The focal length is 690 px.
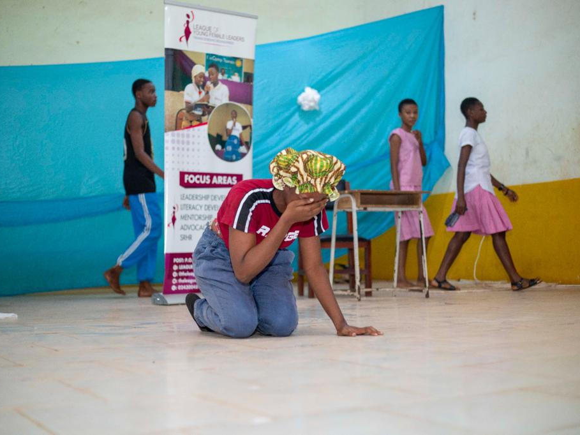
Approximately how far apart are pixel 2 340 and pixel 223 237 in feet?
2.95

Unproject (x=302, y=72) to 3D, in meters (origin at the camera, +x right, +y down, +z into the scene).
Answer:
(0.11, -1.30, 6.23)

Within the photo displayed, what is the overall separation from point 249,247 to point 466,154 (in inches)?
133

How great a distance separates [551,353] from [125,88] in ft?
15.3

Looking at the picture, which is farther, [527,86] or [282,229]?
[527,86]

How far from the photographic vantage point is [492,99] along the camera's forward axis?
6443 millimetres

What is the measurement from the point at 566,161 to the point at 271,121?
2.48 meters

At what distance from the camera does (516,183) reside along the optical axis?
20.1ft

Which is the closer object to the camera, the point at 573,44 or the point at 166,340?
the point at 166,340

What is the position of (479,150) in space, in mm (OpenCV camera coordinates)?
(1493, -530, 5499)

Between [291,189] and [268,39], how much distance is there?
18.7 ft

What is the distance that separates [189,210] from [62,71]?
2009 mm

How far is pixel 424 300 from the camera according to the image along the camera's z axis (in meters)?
4.54

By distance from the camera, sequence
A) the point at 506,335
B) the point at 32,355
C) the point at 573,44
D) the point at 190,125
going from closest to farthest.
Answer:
the point at 32,355
the point at 506,335
the point at 190,125
the point at 573,44

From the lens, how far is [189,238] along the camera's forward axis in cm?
456

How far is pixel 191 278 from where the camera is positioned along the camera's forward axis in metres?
4.61

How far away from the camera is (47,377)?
1718 mm

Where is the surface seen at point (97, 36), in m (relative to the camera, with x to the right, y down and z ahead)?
(-1.93, -1.82, 6.94)

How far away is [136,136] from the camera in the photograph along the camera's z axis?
208 inches

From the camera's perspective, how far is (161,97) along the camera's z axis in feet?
20.6

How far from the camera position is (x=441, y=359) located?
1.95 meters

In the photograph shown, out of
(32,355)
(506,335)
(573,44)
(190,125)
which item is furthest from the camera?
(573,44)

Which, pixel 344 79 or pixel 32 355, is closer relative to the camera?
pixel 32 355
